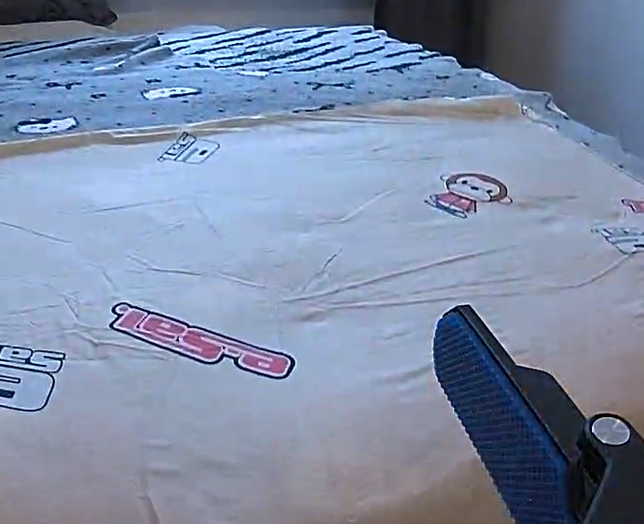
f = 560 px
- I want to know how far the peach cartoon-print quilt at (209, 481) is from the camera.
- Somewhere near 11.9 inches.
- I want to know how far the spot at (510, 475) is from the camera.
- Somewhere near 3.6 inches.
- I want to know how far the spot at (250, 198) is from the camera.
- Somewhere near 23.7 inches.
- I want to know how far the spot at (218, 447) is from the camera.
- Somewhere near 12.7 inches.
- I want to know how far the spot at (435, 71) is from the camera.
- Somewhere near 41.9 inches.
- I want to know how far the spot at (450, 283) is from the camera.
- Somewhere near 19.2 inches.
